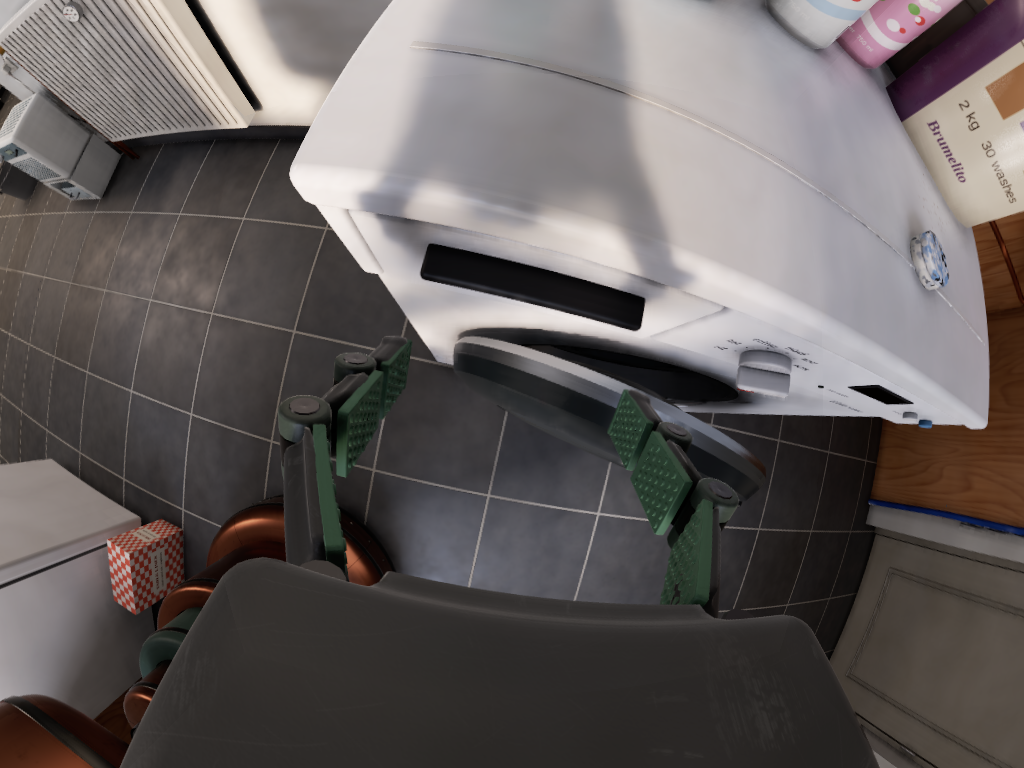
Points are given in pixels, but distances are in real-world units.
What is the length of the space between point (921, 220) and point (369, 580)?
1037mm

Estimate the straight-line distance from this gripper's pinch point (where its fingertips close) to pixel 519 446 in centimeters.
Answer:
83.6

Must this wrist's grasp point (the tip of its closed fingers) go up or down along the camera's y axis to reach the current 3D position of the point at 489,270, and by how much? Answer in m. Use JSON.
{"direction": "up", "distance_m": 0.062}

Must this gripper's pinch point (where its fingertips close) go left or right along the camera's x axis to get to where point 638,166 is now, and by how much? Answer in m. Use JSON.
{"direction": "right", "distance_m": 0.051}

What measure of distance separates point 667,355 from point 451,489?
744 millimetres

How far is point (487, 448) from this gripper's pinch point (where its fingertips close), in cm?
83.0

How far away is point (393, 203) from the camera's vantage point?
141 mm

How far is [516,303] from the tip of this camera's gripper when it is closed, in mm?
111

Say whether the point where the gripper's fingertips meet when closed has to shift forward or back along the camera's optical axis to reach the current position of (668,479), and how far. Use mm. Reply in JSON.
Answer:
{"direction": "back", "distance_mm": 44}

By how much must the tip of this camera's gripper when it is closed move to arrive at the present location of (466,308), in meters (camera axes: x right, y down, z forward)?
(-0.042, -0.075, 0.179)

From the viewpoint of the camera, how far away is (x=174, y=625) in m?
0.377

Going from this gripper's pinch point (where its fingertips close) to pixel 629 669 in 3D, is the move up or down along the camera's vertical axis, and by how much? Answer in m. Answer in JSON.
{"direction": "down", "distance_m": 0.026}

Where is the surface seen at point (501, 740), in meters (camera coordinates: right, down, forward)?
(-0.001, 0.034, 0.027)

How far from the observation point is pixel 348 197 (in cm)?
13.9

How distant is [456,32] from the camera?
0.136 meters

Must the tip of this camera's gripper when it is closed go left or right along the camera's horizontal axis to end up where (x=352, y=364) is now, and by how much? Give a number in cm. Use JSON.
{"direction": "left", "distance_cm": 5.8}

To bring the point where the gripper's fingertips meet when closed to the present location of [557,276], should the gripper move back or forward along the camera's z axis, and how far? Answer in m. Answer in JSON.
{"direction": "forward", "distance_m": 0.019}

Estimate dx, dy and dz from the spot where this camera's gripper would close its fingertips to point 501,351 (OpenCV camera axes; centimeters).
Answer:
(-1.1, -3.9, 21.2)

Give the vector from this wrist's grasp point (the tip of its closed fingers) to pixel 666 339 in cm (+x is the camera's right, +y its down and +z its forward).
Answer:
(11.0, -4.0, 10.0)

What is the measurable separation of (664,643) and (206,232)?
139.5cm
